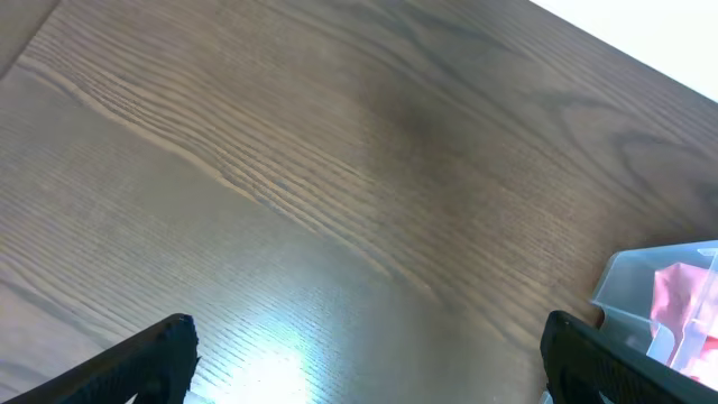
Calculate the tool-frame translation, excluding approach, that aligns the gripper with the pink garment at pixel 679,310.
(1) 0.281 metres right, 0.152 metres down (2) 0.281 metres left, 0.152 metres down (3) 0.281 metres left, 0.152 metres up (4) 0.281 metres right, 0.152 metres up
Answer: (1) 0.281 metres right, 0.152 metres down
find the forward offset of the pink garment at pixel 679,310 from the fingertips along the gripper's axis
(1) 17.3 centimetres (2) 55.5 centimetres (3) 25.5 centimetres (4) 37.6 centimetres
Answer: (1) 17.3 centimetres
